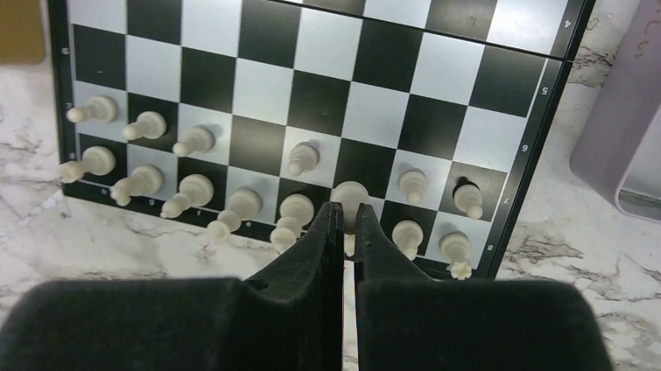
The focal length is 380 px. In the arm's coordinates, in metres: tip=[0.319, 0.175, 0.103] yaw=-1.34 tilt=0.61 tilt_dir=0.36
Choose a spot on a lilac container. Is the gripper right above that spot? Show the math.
Lilac container: at (653, 156)
Where the gripper would land: (367, 163)
Offset right in the image ≈ 0.163 m
Offset up in the image ≈ 0.003 m
Image right, in the arm's axes = (cos(yaw), sin(yaw)) = (cos(-1.34), sin(-1.34)) = (0.229, -0.973)
Image up, in the arm's axes = (-sin(yaw), cos(yaw)) = (0.973, 0.229)
Move = offset right × image right + offset up × image up = 0.163 × (0.229, -0.973) + 0.003 × (0.973, 0.229) = (0.040, -0.158) m
New position = tip + move = (0.319, 0.175) + (0.040, -0.158) = (0.359, 0.017) m
Distance to move = √(0.040² + (-0.158)²) = 0.163 m
Lined up (within 0.02 m)? 0.163 ≥ 0.02, so no
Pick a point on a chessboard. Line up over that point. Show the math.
Chessboard: at (380, 56)
Where the gripper would land: (367, 163)
Offset right in the image ≈ 0.008 m
Offset up in the image ≈ 0.059 m
Image right, in the arm's axes = (cos(yaw), sin(yaw)) = (cos(-1.34), sin(-1.34)) = (0.229, -0.973)
Image up, in the arm's axes = (-sin(yaw), cos(yaw)) = (0.973, 0.229)
Move = offset right × image right + offset up × image up = 0.008 × (0.229, -0.973) + 0.059 × (0.973, 0.229) = (0.059, 0.006) m
New position = tip + move = (0.319, 0.175) + (0.059, 0.006) = (0.378, 0.181) m
Distance to move = √(0.059² + 0.006²) = 0.059 m
Lined up before the move (within 0.02 m)? 0.059 ≥ 0.02, so no
